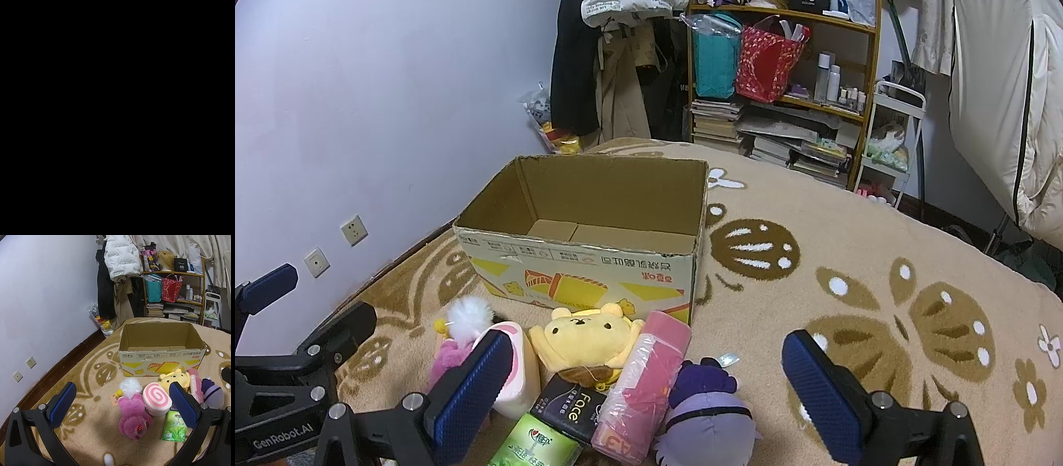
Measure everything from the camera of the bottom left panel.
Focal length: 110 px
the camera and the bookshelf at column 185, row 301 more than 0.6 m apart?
yes
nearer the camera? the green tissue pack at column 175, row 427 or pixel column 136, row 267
green tissue pack at column 175, row 427
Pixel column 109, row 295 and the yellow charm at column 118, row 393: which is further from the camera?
pixel column 109, row 295
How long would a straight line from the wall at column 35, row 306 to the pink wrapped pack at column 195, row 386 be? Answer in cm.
117.5
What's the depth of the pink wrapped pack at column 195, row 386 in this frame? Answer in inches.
8.7
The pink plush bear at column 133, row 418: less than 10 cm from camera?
no
